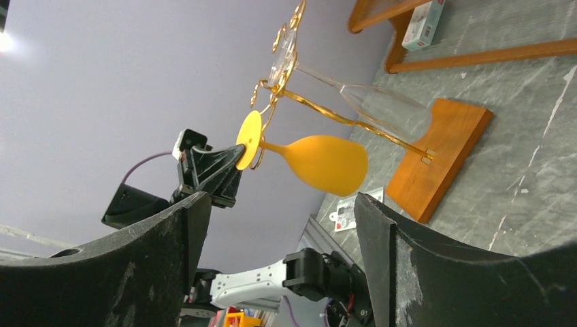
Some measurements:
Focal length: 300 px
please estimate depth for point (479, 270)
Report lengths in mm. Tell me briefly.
The z-distance from the camera to point (479, 270) is 50 mm.

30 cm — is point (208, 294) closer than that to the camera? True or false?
False

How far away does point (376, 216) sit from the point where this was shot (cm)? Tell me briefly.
The distance between the lens and point (376, 216) is 10.9 cm.

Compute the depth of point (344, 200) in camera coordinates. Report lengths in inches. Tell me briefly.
Measured from the camera, point (344, 200) is 30.2 in away.

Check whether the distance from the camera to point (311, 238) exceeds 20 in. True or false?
True

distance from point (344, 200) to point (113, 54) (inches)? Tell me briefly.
The distance separating point (344, 200) and point (113, 54) is roughly 26.6 in.

